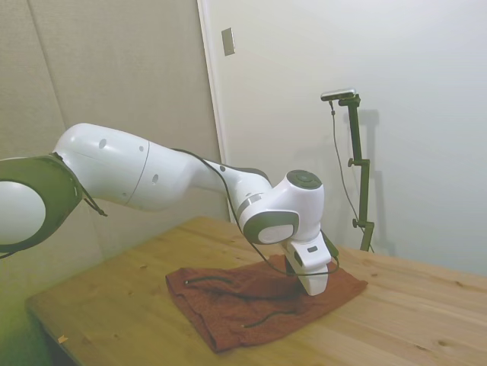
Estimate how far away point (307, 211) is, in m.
0.568
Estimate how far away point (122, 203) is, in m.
0.437
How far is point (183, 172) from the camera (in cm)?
46.4
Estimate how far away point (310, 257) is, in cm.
60.6
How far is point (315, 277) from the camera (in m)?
0.611
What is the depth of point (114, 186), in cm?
41.1
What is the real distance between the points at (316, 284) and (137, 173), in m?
0.426
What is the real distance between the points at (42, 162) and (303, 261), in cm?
47.4
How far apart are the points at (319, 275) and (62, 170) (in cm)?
49.5
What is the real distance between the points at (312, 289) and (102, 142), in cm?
48.4
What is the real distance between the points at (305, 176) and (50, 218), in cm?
41.5
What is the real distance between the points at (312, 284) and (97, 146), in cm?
47.5
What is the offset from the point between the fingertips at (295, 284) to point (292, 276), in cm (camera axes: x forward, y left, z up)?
1.5, 0.6, 1.7
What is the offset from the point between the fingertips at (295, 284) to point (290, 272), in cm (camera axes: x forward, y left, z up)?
0.1, 1.4, 3.1
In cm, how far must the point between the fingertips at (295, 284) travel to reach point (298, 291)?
4.2
